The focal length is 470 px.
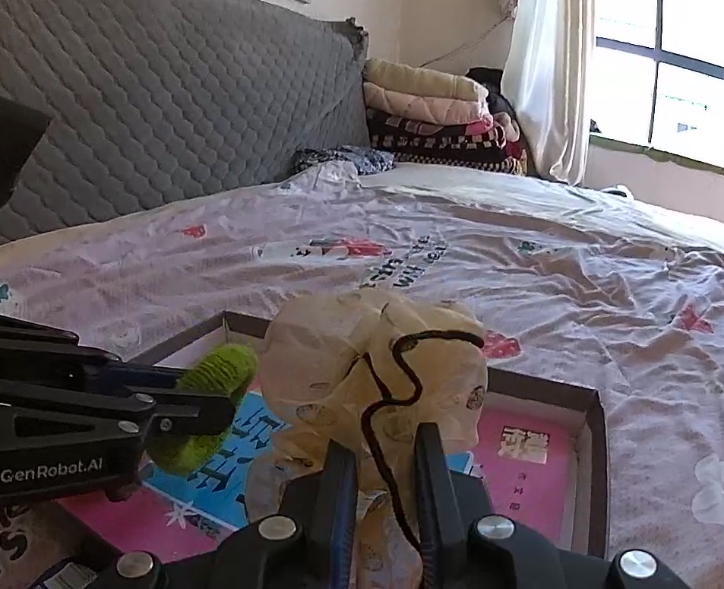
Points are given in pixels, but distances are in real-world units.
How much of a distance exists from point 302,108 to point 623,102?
2600 millimetres

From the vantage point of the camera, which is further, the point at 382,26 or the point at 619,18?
the point at 619,18

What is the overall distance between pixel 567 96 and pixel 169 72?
6.978ft

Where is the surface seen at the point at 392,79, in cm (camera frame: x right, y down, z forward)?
(11.8, -91.1, 182.3)

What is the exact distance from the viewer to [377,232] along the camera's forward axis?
713 mm

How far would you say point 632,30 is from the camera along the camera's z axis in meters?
2.579

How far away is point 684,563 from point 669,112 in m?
3.554

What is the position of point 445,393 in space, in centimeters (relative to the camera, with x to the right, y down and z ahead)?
(2.1, 2.5, 11.6)

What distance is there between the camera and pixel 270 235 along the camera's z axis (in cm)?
66.3

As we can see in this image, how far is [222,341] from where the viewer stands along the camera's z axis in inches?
15.40

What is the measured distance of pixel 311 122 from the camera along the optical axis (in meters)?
1.485

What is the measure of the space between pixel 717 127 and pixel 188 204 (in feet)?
11.521

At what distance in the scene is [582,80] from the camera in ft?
7.179

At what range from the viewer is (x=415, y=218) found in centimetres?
80.1

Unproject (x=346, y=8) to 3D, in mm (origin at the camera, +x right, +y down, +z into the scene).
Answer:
(-93, -1406, 1986)

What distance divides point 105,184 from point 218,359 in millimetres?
796

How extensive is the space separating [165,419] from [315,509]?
0.100 meters

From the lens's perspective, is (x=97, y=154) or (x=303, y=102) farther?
(x=303, y=102)

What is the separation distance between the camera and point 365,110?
1887mm

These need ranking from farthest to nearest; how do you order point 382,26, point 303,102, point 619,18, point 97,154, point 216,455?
point 619,18 > point 382,26 > point 303,102 > point 97,154 > point 216,455

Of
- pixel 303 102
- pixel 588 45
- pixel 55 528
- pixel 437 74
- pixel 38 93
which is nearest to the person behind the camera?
pixel 55 528

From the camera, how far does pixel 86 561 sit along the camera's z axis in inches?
6.17
